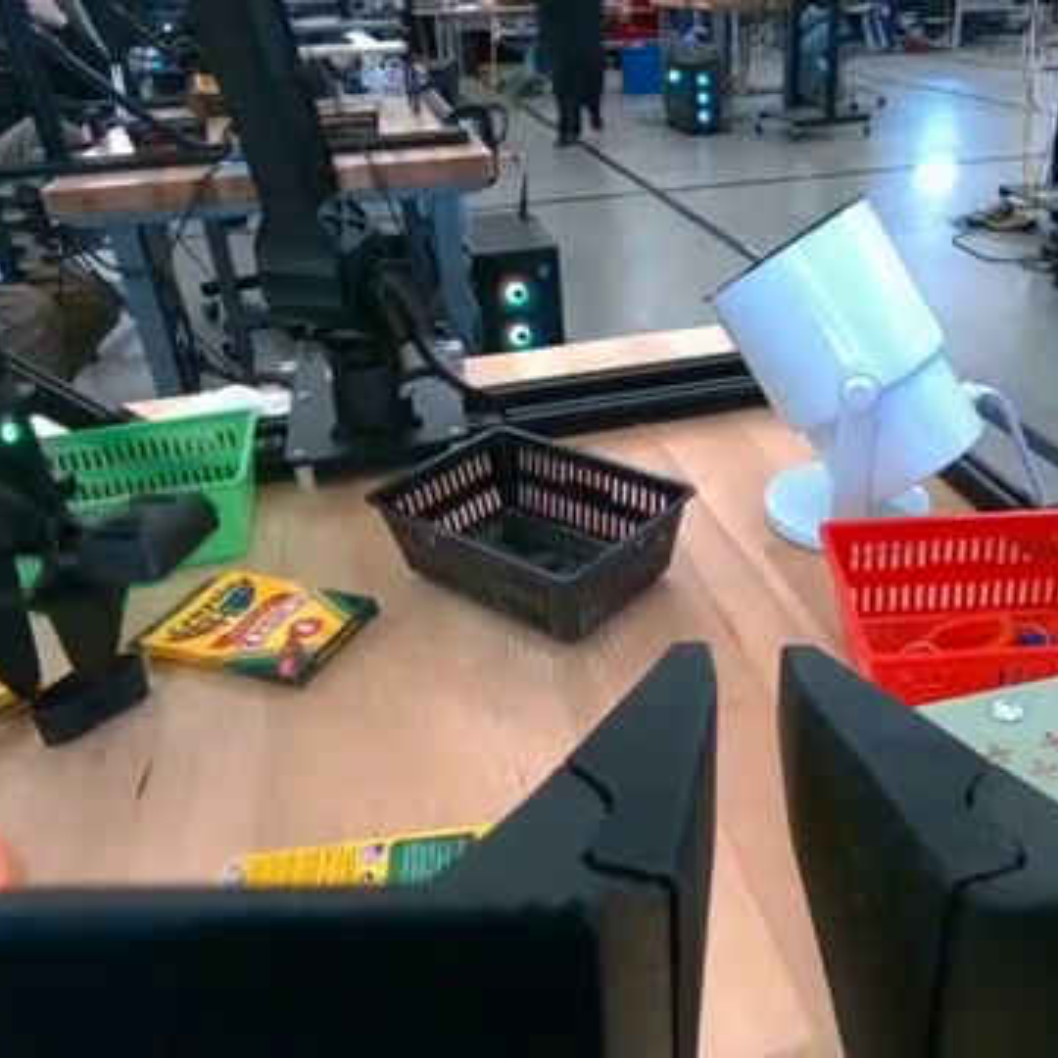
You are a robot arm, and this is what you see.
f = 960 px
[request] If the black basket located at (530, 524) stays put, does the yellow-green crayon box located at (407, 856) need a nudge closer to the camera or farther from the camera to meet it?
[reply] farther
[request] Does the black basket located at (530, 524) span less than 29cm in width?
[reply] yes
[request] To be placed on the yellow crayon box located at (263, 627), does the yellow-green crayon box located at (407, 856) have to go down or up in the frame?
[reply] up
[request] left or right: which way does the yellow crayon box located at (263, 627) go to reach the black basket located at (530, 524)?
[reply] right
[request] On the screen, to get to the yellow-green crayon box located at (407, 856), which vertical direction does the black basket located at (530, 524) need to take?
[reply] down
